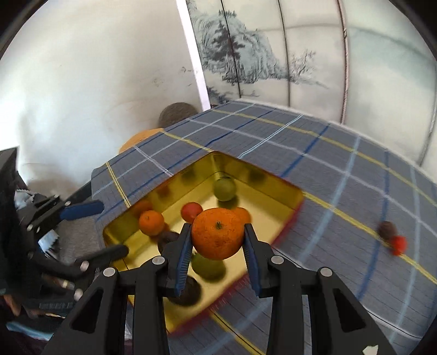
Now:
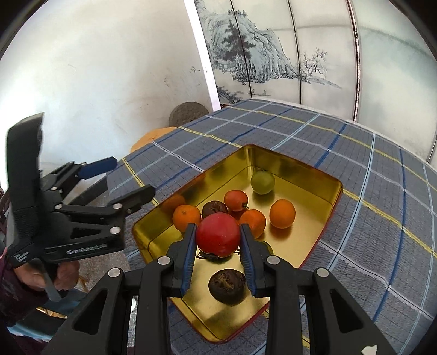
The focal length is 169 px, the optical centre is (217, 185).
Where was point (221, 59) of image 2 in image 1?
[211, 59]
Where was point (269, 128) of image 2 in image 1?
[245, 132]
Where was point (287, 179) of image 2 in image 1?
[253, 185]
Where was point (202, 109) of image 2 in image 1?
[192, 109]
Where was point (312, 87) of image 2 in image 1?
[300, 88]
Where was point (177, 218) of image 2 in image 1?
[141, 223]
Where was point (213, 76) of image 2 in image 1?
[204, 76]
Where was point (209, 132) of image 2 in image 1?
[186, 137]
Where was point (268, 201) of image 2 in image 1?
[230, 208]
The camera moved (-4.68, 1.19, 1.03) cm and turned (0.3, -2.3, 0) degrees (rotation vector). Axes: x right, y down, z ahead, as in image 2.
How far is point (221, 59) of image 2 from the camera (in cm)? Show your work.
Same point in image 1: (211, 59)
Lens distortion: too large to triangulate
Estimated depth ≈ 127.5 cm
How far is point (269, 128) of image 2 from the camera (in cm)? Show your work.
Same point in image 1: (245, 132)
Lens distortion: too large to triangulate
Estimated depth ≈ 41.7 cm
